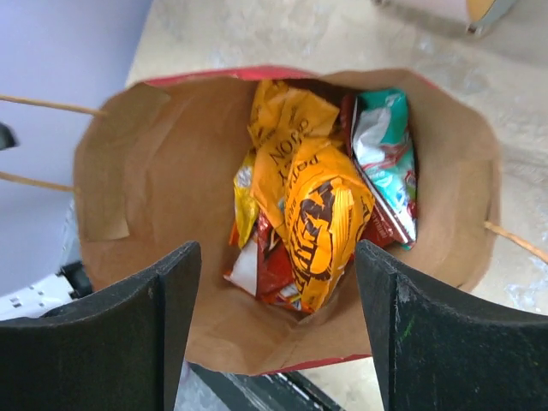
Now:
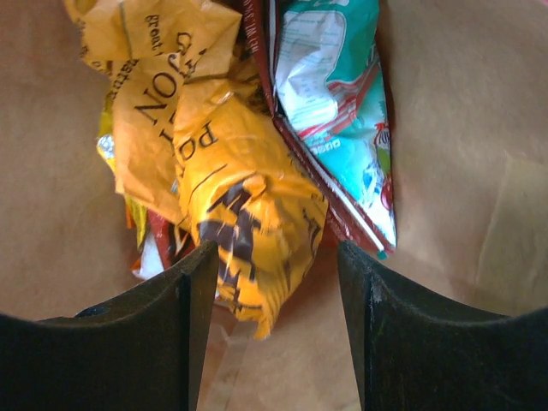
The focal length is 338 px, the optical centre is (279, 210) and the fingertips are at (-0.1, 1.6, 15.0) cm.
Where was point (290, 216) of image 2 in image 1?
[352, 199]
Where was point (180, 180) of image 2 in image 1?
[293, 182]
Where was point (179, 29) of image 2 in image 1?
[303, 117]
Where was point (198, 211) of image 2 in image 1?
[303, 194]
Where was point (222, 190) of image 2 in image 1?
[319, 183]
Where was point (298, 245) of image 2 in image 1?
[357, 214]
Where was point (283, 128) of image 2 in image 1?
[354, 162]
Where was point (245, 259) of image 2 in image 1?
[325, 220]
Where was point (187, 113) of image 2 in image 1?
[305, 150]
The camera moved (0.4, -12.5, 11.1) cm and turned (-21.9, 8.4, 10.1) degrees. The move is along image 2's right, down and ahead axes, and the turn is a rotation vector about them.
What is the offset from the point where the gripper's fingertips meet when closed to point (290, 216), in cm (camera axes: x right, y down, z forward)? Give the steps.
Match in image 1: (352, 199)
Lens distortion: small
Corrected for the turn = (352, 199) rotated by (21.9, -8.4, -10.1) degrees = (290, 54)
Parallax in y = 54 - 216 = -162 px
Pixels from centre = 54 - 210 = -156 px
Depth = (focal length · move down - pixels from centre · move ahead) / parallax = (338 · (-12.5) - (-156) · 11.1) / (-162) = (-4225 - (-1731.6)) / (-162) = -2493.4 / (-162) = 15.4 cm
Right of the camera = (x - centre x) · depth / focal length = (290 - 279) · 15.4 / 338 = 0.5 cm
Down from the camera = (y - centre y) · depth / focal length = (216 - 210) · 15.4 / 338 = 0.3 cm
From the fingertips = (right, down, depth) - fingertips = (0.5, 0.3, 15.4) - (-0.1, 1.6, 15.0) = (0.6, -1.3, 0.4) cm
Would the fingertips close on that exact spot? maybe
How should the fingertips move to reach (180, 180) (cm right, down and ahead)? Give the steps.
Match in image 1: (293, 182)
Lens distortion: small
Corrected for the turn = (293, 182) rotated by (21.9, -8.4, -10.1) degrees = (223, 43)
Parallax in y = 43 - 180 = -137 px
Pixels from centre = 43 - 210 = -167 px
Depth = (focal length · move down - pixels from centre · move ahead) / parallax = (338 · (-12.5) - (-167) · 11.1) / (-137) = (-4225 - (-1853.7)) / (-137) = -2371.3 / (-137) = 17.3 cm
Right of the camera = (x - centre x) · depth / focal length = (180 - 279) · 17.3 / 338 = -5.1 cm
Down from the camera = (y - centre y) · depth / focal length = (180 - 210) · 17.3 / 338 = -1.5 cm
From the fingertips = (right, down, depth) - fingertips = (-5.1, -1.5, 17.3) - (-0.1, 1.6, 15.0) = (-5.0, -3.1, 2.3) cm
Would the fingertips close on that exact spot? no
